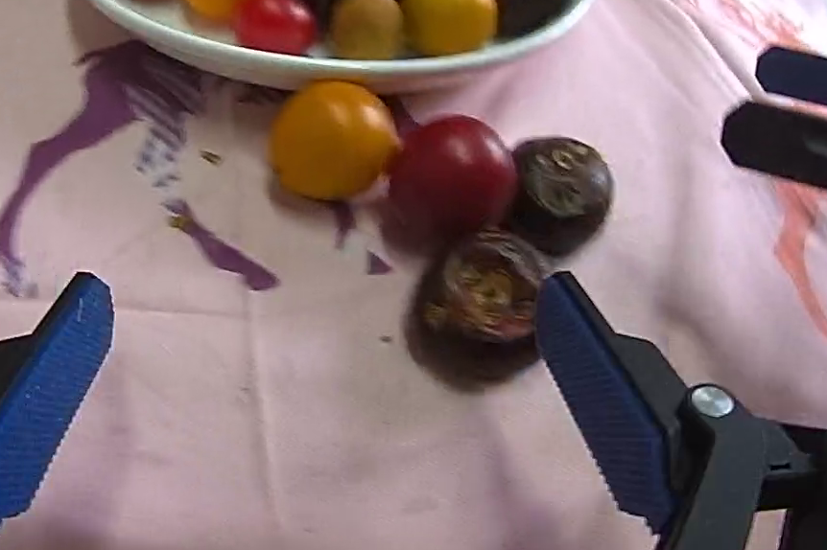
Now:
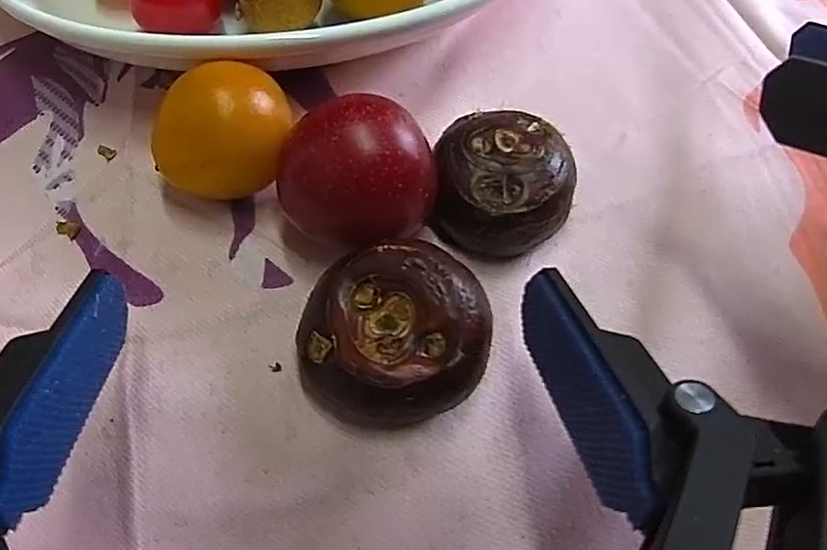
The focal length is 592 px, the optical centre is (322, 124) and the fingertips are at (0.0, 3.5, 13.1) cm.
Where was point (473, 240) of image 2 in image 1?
[537, 237]
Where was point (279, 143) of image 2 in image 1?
[387, 152]
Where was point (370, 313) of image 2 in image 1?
[475, 286]
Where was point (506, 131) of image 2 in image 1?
[561, 151]
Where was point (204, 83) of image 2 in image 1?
[322, 99]
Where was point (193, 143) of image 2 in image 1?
[315, 149]
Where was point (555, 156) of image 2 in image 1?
[599, 172]
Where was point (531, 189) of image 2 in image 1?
[585, 196]
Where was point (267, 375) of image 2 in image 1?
[378, 344]
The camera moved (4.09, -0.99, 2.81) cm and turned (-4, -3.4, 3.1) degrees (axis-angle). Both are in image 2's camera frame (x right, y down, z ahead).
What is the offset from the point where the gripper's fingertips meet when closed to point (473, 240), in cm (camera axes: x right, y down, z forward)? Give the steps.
Same point in image 1: (537, 237)
Lens distortion: too large to triangulate
Depth by eye ≈ 14.1 cm
Right of the camera ≈ 3.7 cm
Down from the camera ≈ 2.9 cm
Offset = (right, down, depth) - fingertips = (3.7, 2.9, 14.1) - (0.0, 3.5, 13.1) = (3.7, -0.6, 1.0) cm
Between the fingers? maybe
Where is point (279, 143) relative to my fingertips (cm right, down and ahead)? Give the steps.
Same point in image 1: (387, 152)
Lens distortion: small
Without the rotation = (387, 152) rotated by (4, 3.4, -3.1) degrees = (423, 106)
Parallax in x = 423 - 279 = 144 px
Pixels from centre = 423 - 322 = 101 px
Depth = (focal length × move right - pixels from centre × move ahead) / parallax = (592 × 4.09 - 101 × 2.81) / 144 = (2421.28 - 283.81) / 144 = 2137.47 / 144 = 14.8 cm
Right of the camera = (x - centre x) × depth / focal length = (279 - 322) × 14.8 / 592 = -1.1 cm
Down from the camera = (y - centre y) × depth / focal length = (143 - 124) × 14.8 / 592 = 0.5 cm
Offset = (right, down, depth) - fingertips = (-1.1, 0.5, 14.8) - (0.0, 3.5, 13.1) = (-1.1, -3.0, 1.7) cm
Between the fingers? no
